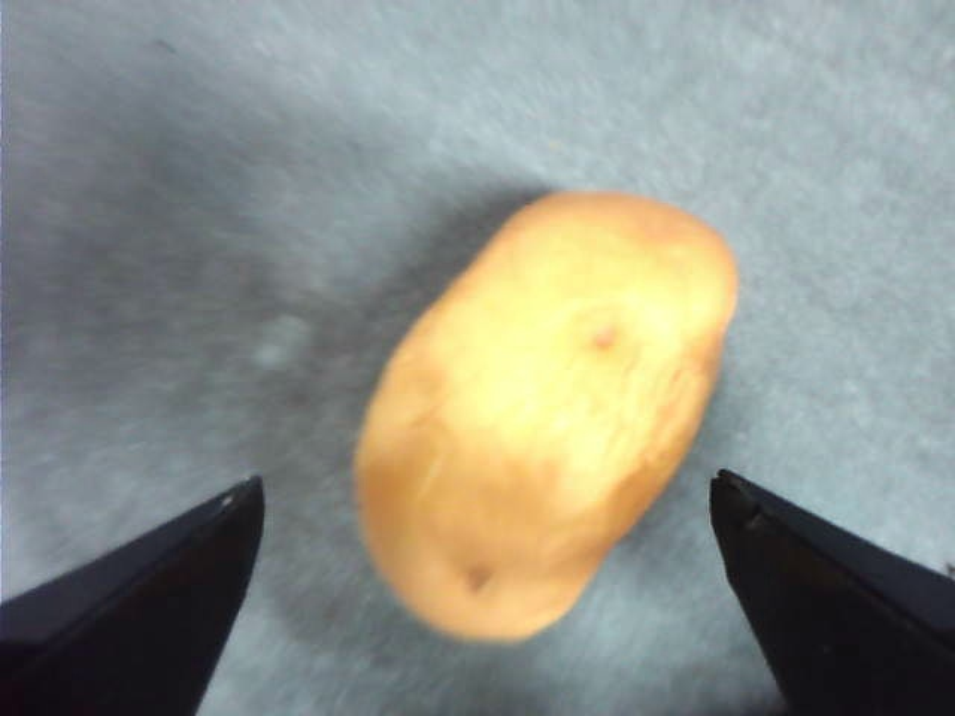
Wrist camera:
### Quick check: width of the potato at pixel (534, 413) (m)? Use a full sentence.
The real width of the potato at pixel (534, 413) is roughly 0.056 m.

### What is the length of the potato at pixel (534, 413) at its widest or tallest, whichever is longer (m)? Use a full sentence.
Measured along its longest side, the potato at pixel (534, 413) is about 0.094 m.

### Guess how far the potato at pixel (534, 413) is from the lens. [m] Use a full sentence.
The range from the camera to the potato at pixel (534, 413) is 0.118 m.

